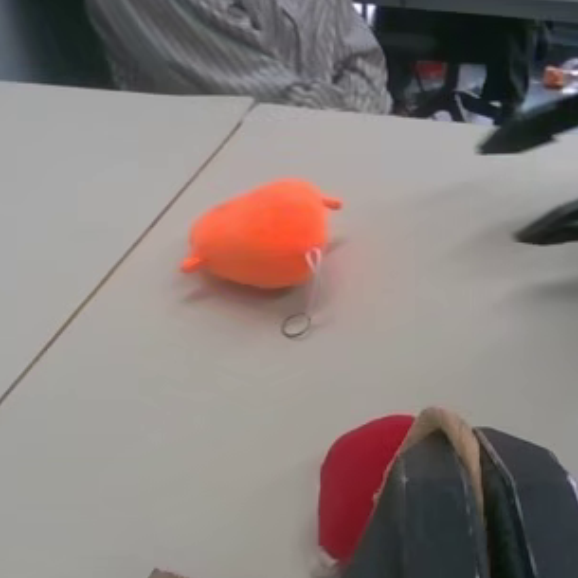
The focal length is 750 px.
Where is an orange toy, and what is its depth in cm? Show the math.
Pixel: (256, 241)
Edges: (250, 285), (272, 182)
Span in the image = √((272 - 250)² + (285 - 182)²) = 105 px
True span ≈ 6.3 cm
Distance from the camera = focal length · true span / span in the image = 750 · 6.3 / 105 = 45.0 cm
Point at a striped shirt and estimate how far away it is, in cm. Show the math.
Pixel: (198, 16)
Edges: (95, 25), (366, 25)
Span in the image = 366 - 95 = 271 px
True span ≈ 36.5 cm
Distance from the camera = focal length · true span / span in the image = 750 · 36.5 / 271 = 101.0 cm
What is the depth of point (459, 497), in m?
0.072
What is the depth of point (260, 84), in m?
0.981
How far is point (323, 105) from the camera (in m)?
1.019
